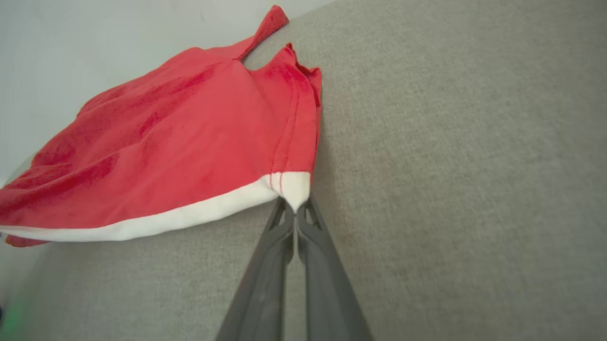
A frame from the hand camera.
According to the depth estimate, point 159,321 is 148 millimeters from the camera.
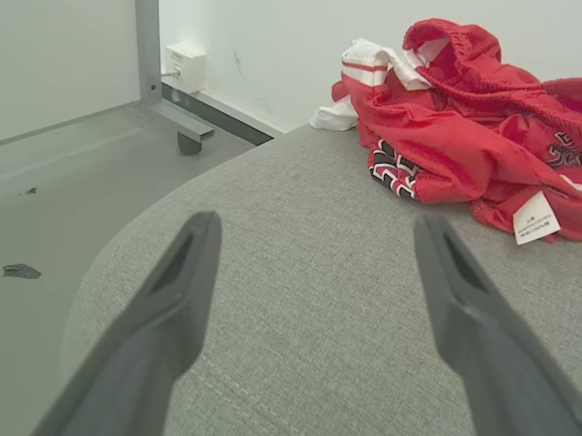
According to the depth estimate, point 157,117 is 1183 millimeters from the camera.
